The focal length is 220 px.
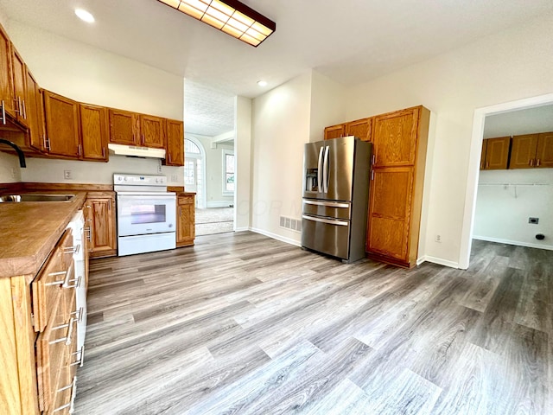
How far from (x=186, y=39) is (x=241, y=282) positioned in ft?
10.7

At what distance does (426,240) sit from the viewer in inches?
135

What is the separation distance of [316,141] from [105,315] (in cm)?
356

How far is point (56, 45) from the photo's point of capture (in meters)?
3.00

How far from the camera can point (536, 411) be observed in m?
1.15

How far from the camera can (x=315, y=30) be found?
2795 mm

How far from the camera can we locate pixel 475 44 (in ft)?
9.39

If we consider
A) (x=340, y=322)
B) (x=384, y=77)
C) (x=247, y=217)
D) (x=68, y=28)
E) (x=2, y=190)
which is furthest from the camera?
(x=247, y=217)

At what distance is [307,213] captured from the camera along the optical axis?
12.3ft

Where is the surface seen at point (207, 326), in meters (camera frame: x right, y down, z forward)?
(-0.54, 0.94, 1.77)

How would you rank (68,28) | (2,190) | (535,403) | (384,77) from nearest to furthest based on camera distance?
1. (535,403)
2. (2,190)
3. (68,28)
4. (384,77)

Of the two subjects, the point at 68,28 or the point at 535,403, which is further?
the point at 68,28

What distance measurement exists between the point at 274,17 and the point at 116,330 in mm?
3476

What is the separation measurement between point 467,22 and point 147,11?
364 cm

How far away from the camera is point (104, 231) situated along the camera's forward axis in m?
3.14

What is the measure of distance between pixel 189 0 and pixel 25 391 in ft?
10.0

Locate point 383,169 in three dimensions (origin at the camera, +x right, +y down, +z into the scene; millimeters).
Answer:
(1576, -555, 3293)

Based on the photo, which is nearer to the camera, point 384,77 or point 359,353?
point 359,353

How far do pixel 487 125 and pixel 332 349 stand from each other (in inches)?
218

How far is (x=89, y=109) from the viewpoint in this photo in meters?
3.06

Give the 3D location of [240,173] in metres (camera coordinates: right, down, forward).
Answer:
(-0.84, -0.80, 5.20)

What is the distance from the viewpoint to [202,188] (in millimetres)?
9430

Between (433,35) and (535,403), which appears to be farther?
(433,35)
